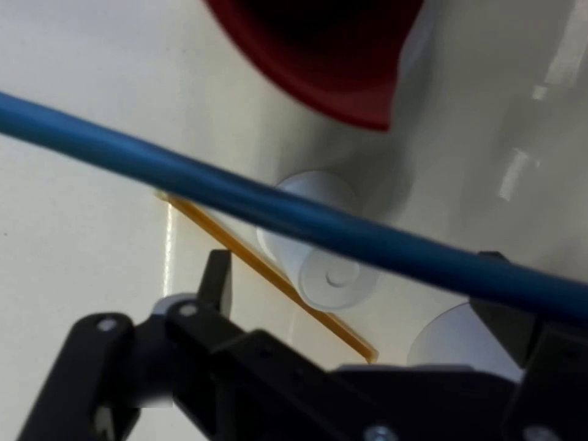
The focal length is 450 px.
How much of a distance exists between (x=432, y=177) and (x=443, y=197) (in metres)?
0.01

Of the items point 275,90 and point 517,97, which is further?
point 517,97

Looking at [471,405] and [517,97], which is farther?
[517,97]

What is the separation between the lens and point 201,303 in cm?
11.7

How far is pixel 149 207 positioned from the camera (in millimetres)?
192

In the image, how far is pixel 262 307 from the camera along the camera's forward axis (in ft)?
0.78

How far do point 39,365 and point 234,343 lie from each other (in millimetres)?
169

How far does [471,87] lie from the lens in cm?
21.4

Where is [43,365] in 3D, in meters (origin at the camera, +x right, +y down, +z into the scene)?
(-0.123, 0.072, 0.214)

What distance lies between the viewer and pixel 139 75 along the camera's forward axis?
16.8 cm

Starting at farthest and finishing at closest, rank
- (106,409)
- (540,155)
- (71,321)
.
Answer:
(540,155), (71,321), (106,409)

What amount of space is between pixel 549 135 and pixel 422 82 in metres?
0.08

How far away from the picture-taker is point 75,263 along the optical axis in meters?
0.19

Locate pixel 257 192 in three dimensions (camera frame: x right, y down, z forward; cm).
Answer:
(-0.8, -0.6, 9.3)

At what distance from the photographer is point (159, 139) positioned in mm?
181

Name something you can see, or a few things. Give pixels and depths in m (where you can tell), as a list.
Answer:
- blue cable (166, 169)
- cap (332, 280): 0.182 m

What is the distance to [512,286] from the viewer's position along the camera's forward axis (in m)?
0.09

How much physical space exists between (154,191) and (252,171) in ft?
0.14
